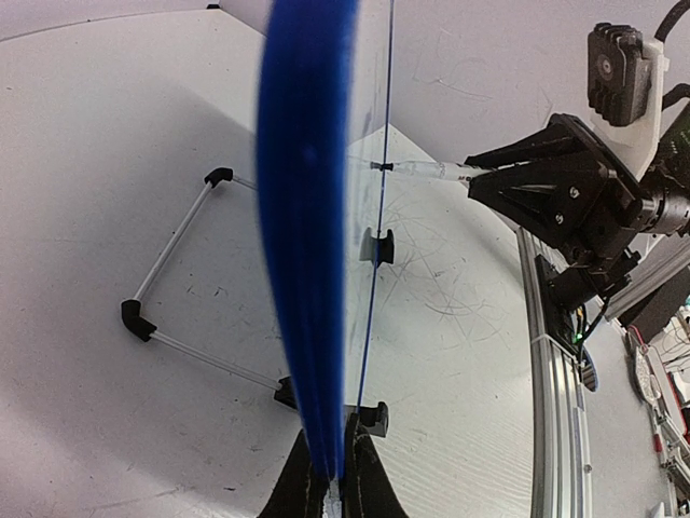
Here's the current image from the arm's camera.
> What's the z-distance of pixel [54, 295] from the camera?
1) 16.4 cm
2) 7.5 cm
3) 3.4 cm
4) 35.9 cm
1
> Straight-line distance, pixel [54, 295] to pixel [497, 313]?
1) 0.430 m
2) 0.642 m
1
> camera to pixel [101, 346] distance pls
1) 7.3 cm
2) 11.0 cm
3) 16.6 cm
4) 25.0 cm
3
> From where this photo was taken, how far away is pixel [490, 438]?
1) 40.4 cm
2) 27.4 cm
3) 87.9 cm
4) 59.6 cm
2
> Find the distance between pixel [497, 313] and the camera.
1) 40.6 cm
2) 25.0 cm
1
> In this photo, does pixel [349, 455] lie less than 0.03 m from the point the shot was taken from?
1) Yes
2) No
2
